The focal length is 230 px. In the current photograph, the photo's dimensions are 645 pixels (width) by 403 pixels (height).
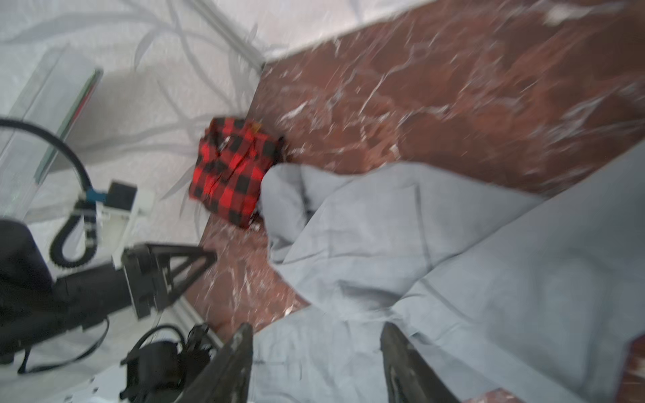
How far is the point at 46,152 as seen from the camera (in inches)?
16.74

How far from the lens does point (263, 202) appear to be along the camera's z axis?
471 mm

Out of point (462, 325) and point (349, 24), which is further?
point (349, 24)

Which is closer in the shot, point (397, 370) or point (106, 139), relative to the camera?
point (397, 370)

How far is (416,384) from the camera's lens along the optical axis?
0.063m

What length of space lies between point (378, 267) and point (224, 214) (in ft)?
1.211

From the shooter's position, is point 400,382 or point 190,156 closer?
point 400,382

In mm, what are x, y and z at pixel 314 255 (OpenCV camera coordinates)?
(1, 68, 319)

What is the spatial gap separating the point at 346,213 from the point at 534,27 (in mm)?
331

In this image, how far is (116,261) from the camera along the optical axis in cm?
26.1

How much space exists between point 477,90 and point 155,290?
47.5 cm

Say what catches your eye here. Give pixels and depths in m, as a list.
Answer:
- plaid shirt [233, 175]: 0.512 m

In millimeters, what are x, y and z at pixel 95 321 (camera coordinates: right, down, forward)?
(-236, 119, 244)

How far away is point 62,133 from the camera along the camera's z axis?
42.6 cm

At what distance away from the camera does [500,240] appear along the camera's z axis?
0.690 feet

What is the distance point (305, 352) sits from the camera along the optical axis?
1.175 ft

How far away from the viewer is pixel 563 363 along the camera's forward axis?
175mm

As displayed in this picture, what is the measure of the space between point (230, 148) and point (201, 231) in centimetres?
35.4
